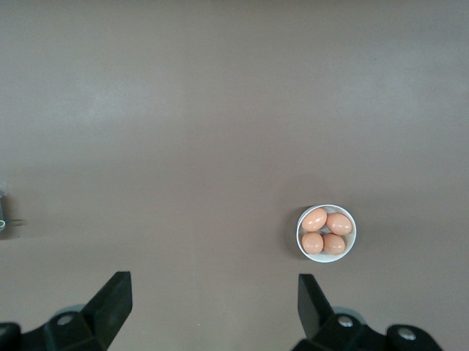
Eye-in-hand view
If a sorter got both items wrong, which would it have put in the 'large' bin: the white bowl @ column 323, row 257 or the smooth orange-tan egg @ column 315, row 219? The smooth orange-tan egg.
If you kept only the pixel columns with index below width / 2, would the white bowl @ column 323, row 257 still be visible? No.
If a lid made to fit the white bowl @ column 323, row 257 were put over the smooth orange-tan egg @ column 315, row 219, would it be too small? No.
